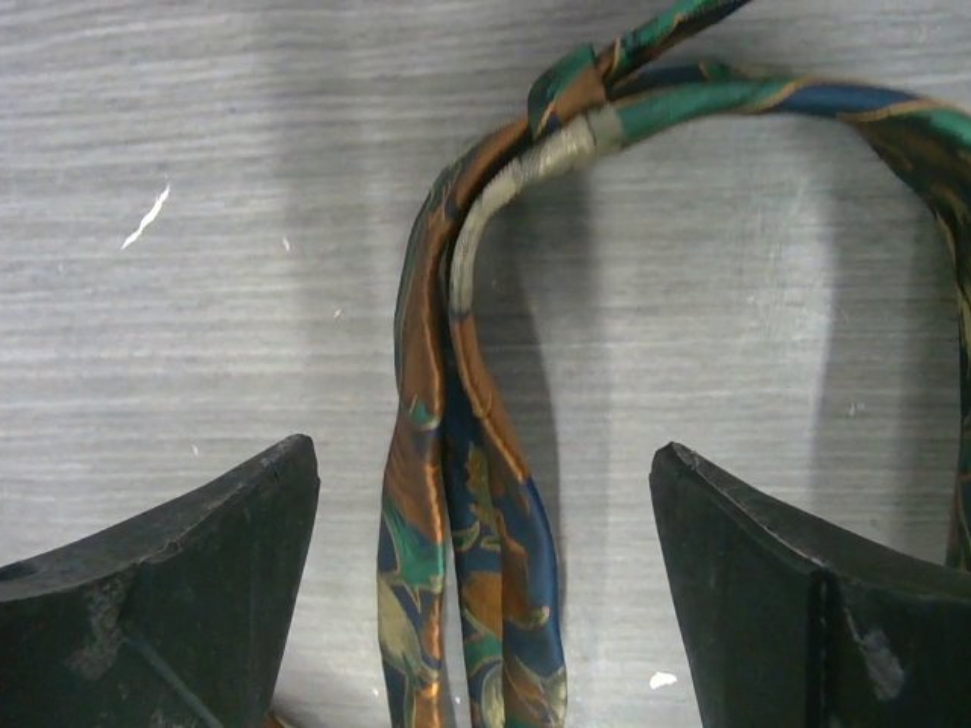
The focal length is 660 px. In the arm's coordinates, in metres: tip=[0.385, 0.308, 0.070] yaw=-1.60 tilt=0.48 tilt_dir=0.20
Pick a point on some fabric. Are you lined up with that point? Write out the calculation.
Fabric: pixel (461, 496)
Going straight down, the gripper lands at: (494, 405)
Offset right in the image ~ -0.013 m
Offset up in the image ~ -0.039 m
Image right, in the arm's axes = (cos(yaw), sin(yaw)) = (cos(-1.60), sin(-1.60)) = (-0.029, -1.000)
Image up, in the arm's axes = (-sin(yaw), cos(yaw)) = (1.000, -0.029)
Move = offset right * image right + offset up * image up = -0.013 * (-0.029, -1.000) + (-0.039) * (1.000, -0.029) = (-0.039, 0.014) m
Target = tip + move = (0.385, 0.308) + (-0.039, 0.014) = (0.346, 0.322) m
Distance to move = sqrt((-0.039)**2 + 0.014**2) = 0.041 m
Lined up (within 0.02 m)? 0.041 >= 0.02, so no
